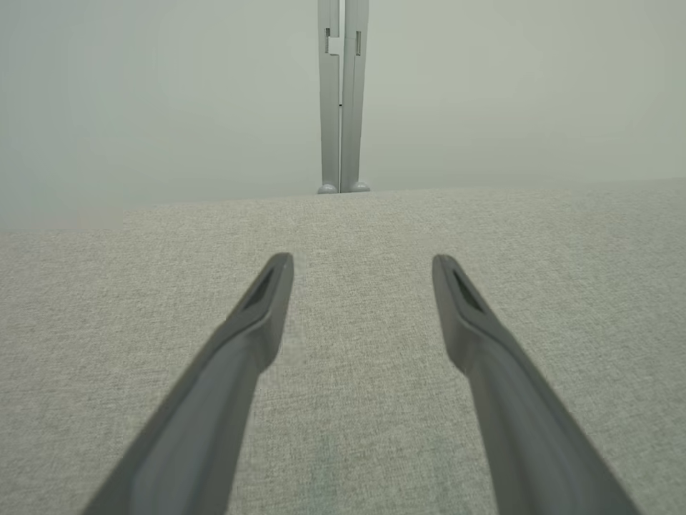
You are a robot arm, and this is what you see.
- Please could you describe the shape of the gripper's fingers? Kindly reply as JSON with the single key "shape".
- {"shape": "long and tapered, with rounded tips"}
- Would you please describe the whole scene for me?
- Two grey gripper fingers reach in from the bottom of the view over a flat, empty surface with a woven, fabric-like grey texture. Beyond the surface is a plain, pale background, with a grey metallic upright structure standing near the middle of the far edge.
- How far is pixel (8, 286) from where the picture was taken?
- 241 mm
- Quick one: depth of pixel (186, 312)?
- 217 mm
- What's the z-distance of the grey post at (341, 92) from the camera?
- 588 mm
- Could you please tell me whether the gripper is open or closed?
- The gripper is open, with a clear gap between its two fingers.
